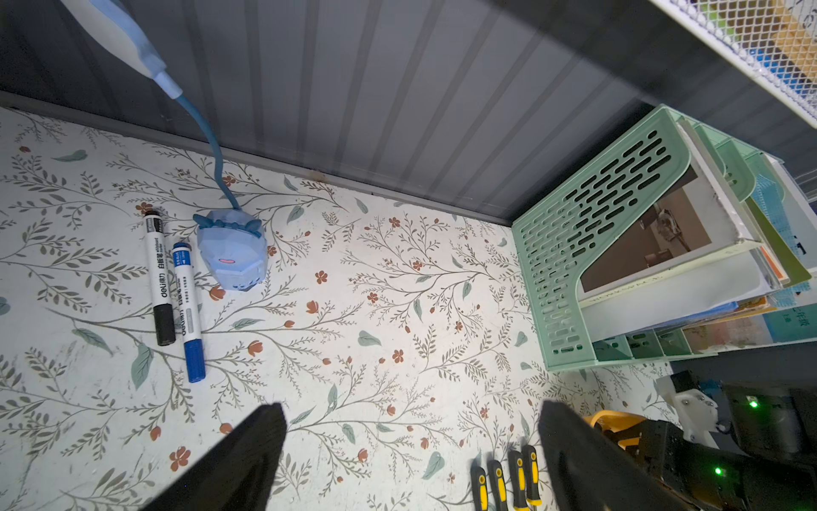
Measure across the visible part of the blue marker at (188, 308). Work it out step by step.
True size ≈ 14.0 cm
Edge pixels: (180, 242), (197, 381)
Size in the image = √((197 - 180)² + (381 - 242)²) = 140 px
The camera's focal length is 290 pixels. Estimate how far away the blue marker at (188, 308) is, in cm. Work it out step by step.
Depth = focal length · true size / size in the image = 290 · 14.0 / 140 = 29.0 cm
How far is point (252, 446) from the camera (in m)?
0.08
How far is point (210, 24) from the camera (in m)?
0.29
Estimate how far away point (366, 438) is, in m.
0.32
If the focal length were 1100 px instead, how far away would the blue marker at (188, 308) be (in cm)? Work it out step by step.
Depth = focal length · true size / size in the image = 1100 · 14.0 / 140 = 110.0 cm
